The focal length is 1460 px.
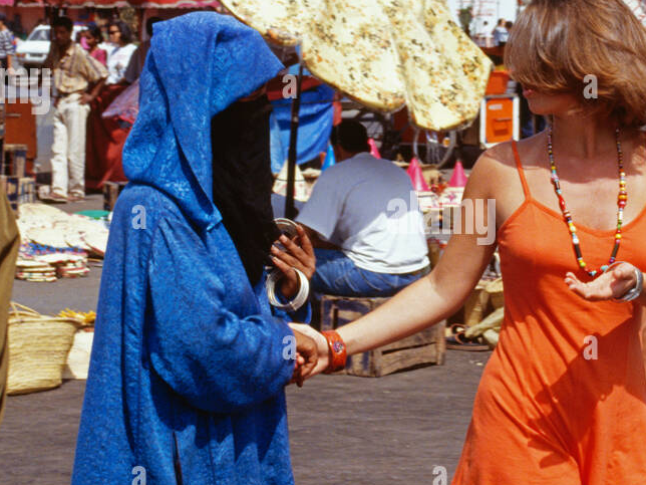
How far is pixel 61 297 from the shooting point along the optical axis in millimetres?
11801

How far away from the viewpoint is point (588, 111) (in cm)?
342

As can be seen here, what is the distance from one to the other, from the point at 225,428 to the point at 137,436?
0.65 ft

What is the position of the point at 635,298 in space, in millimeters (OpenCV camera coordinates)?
(702, 126, 3247)

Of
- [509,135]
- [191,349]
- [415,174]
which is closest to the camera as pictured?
[191,349]

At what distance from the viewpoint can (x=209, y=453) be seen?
329 centimetres

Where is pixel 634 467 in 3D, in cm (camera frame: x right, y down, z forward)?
(71, 52, 331)

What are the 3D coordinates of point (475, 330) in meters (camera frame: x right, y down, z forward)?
(1.12, 0.64, 10.63)

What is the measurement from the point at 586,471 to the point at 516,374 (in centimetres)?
28

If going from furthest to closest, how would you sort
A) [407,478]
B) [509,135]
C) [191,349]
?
[509,135] → [407,478] → [191,349]

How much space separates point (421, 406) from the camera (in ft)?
28.8

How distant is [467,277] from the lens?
361 centimetres

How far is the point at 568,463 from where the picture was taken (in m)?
3.33

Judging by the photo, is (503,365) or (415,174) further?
(415,174)

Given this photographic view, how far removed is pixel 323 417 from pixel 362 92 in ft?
6.19

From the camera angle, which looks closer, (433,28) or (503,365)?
(503,365)

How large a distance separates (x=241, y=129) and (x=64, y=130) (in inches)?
584

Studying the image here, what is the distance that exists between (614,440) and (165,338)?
41.2 inches

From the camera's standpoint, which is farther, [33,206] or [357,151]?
[33,206]

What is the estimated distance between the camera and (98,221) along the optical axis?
47.5 ft

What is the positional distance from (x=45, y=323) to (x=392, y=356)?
230 cm

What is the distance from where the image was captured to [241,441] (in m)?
3.35

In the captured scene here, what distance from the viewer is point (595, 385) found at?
10.9 ft
